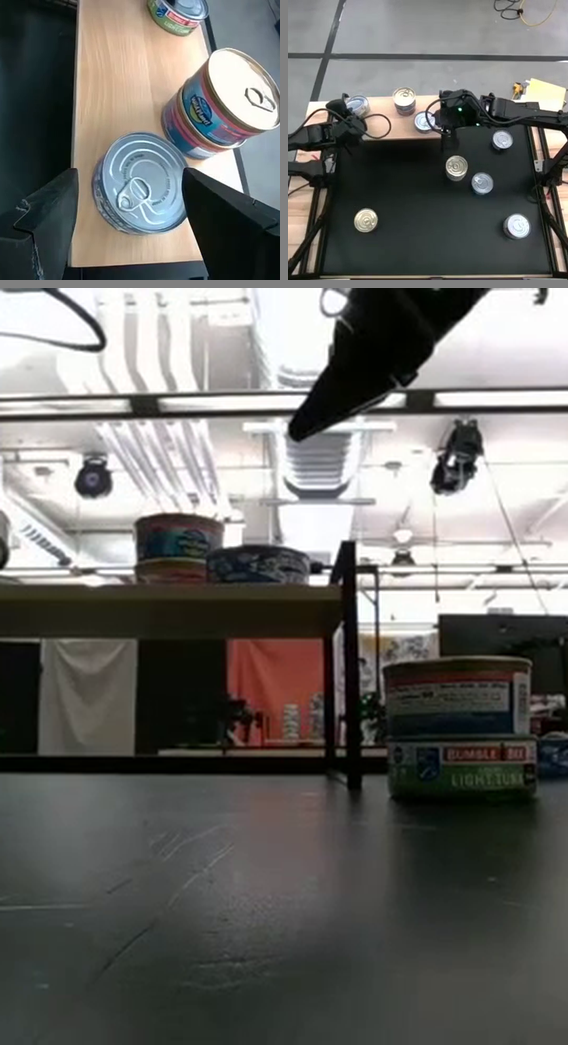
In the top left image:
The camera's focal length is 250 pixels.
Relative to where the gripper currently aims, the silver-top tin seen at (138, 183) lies 0.011 m to the right and 0.052 m down.
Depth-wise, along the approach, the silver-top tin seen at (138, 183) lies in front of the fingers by 0.085 m.
